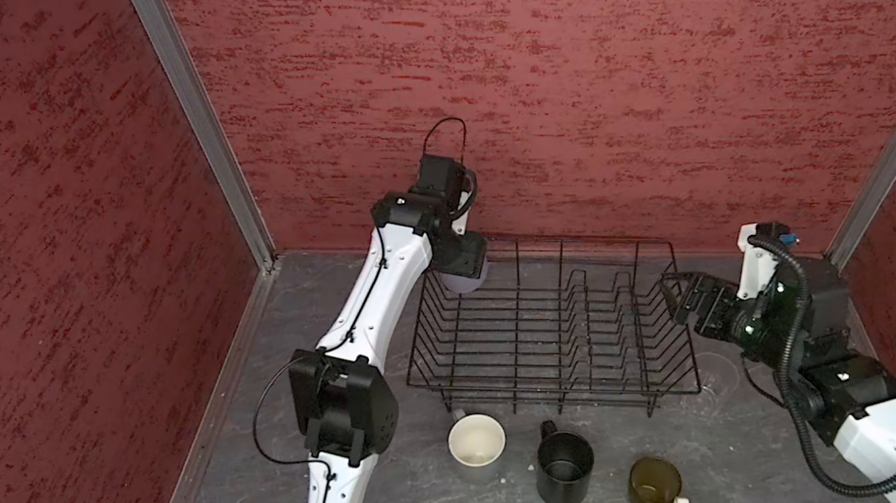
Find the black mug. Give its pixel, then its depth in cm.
(564, 460), 91.3 cm
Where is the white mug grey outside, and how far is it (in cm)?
(473, 439), 90.9 cm
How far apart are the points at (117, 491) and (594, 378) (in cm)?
72.2
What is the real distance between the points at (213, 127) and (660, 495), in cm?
95.7
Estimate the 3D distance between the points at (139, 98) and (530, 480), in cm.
81.0
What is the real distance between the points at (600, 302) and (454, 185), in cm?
44.4
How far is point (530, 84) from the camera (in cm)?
97.3
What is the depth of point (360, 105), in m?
1.010
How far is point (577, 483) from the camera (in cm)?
86.5
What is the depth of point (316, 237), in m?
1.256
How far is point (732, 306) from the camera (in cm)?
68.4
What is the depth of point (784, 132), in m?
1.053
